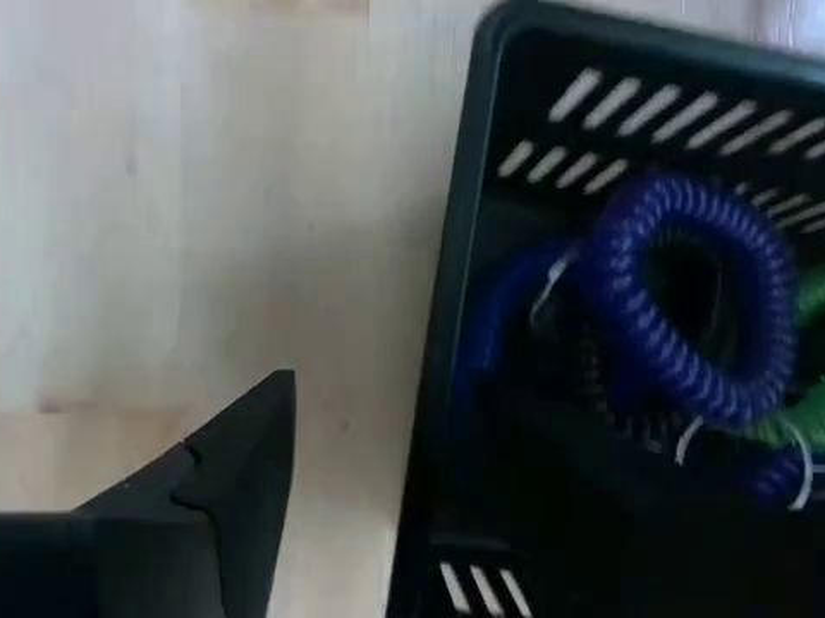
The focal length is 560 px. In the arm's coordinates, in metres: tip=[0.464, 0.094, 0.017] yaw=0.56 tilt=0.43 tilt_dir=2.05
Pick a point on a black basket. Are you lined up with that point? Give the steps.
Black basket: pixel (580, 533)
Where the gripper would land: (396, 402)
Offset right in the image ≈ 0.018 m
Offset up in the image ≈ -0.013 m
Image right, in the arm's axes = (cos(yaw), sin(yaw)) = (cos(0.56), sin(0.56)) = (0.847, 0.531)
Image up, in the arm's axes = (-sin(yaw), cos(yaw)) = (-0.531, 0.847)
Move = offset right × image right + offset up × image up = 0.018 × (0.847, 0.531) + (-0.013) × (-0.531, 0.847) = (0.022, -0.001) m
Target = tip + move = (0.464, 0.094) + (0.022, -0.001) = (0.486, 0.093) m
Length of the move = √(0.022² + (-0.001)²) = 0.022 m
Lined up (within 0.02 m)? 0.022 ≥ 0.02, so no
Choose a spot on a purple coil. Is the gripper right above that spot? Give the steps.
Purple coil: pixel (660, 203)
Where the gripper would land: (396, 402)
Offset right in the image ≈ 0.051 m
Offset up in the image ≈ 0.039 m
Image right, in the arm's axes = (cos(yaw), sin(yaw)) = (cos(0.56), sin(0.56)) = (0.847, 0.531)
Image up, in the arm's axes = (-sin(yaw), cos(yaw)) = (-0.531, 0.847)
Move = offset right × image right + offset up × image up = 0.051 × (0.847, 0.531) + 0.039 × (-0.531, 0.847) = (0.022, 0.060) m
Target = tip + move = (0.464, 0.094) + (0.022, 0.060) = (0.486, 0.154) m
Length of the move = √(0.022² + 0.060²) = 0.064 m
Lined up (within 0.02 m)? 0.064 ≥ 0.02, so no
